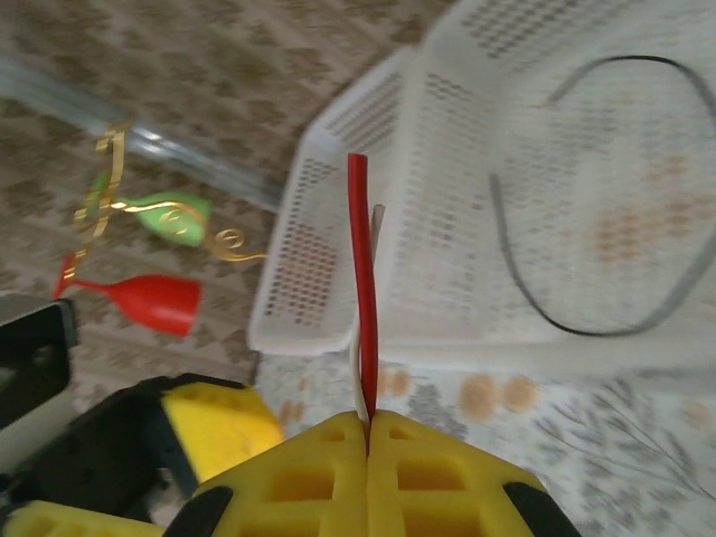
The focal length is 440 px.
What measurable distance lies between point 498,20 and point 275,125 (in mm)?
430

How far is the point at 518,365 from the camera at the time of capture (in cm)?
23.4

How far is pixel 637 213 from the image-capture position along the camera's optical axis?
0.311m

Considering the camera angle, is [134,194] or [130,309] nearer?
[130,309]

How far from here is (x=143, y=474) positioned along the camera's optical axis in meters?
0.207

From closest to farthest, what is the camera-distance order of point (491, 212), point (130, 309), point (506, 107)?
1. point (491, 212)
2. point (506, 107)
3. point (130, 309)

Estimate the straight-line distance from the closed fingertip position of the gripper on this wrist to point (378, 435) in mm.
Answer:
16

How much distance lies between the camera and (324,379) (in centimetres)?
58.9

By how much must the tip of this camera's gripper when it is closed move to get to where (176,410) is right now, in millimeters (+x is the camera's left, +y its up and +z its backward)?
(88, -31, -111)

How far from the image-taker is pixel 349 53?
57.0cm

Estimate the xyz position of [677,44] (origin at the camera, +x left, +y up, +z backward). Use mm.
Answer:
(-240, 170, -328)

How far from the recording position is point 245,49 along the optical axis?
1.954ft

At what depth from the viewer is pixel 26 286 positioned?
676mm

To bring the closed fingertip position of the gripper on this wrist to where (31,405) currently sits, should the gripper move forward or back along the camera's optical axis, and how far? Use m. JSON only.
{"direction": "forward", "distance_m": 0.078}

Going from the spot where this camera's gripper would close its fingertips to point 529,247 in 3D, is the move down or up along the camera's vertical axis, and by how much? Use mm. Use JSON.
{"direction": "up", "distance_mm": 53}

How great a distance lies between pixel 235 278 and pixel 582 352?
0.759 metres

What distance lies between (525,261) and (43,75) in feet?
2.634

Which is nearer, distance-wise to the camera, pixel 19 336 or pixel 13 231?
pixel 19 336

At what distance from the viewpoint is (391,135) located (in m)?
0.615

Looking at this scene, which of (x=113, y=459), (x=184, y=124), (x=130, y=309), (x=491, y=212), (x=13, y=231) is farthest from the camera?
(x=184, y=124)

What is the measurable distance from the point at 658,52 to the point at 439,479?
1.316 ft

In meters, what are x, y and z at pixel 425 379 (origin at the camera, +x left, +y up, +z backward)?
(-0.064, -0.111, -0.436)

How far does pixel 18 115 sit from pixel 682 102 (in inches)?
35.43

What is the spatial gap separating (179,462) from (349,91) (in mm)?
497

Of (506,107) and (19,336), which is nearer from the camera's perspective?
(19,336)

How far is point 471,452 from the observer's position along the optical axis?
0.073 m

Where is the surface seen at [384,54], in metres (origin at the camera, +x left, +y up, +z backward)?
(-0.030, 0.277, -0.562)
